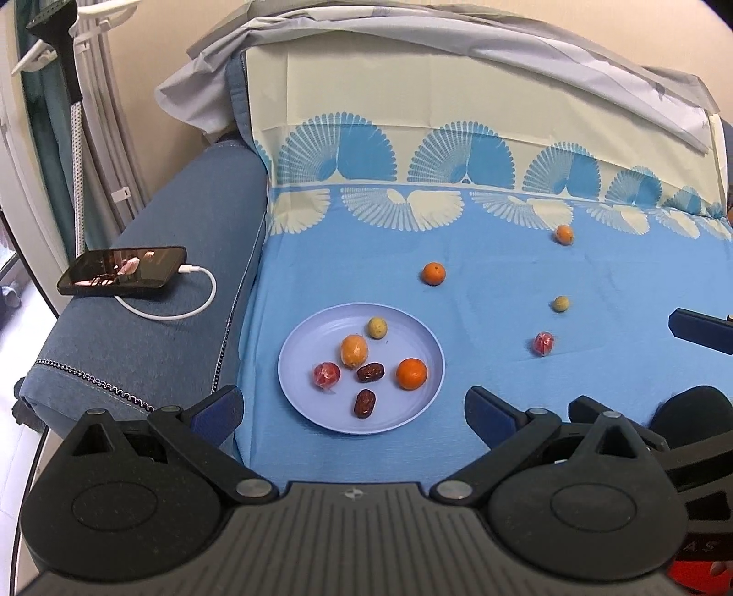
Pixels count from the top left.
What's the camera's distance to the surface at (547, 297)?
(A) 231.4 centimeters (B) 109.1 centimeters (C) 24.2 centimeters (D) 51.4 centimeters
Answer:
D
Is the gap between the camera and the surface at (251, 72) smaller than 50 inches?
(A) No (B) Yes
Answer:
B
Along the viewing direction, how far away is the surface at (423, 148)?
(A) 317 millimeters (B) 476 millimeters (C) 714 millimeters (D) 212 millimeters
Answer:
C
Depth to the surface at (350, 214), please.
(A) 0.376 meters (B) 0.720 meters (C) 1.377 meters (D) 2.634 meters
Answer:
B
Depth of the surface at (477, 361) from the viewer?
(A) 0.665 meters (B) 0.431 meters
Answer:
B
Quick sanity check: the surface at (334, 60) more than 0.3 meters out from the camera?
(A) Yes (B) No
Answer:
A
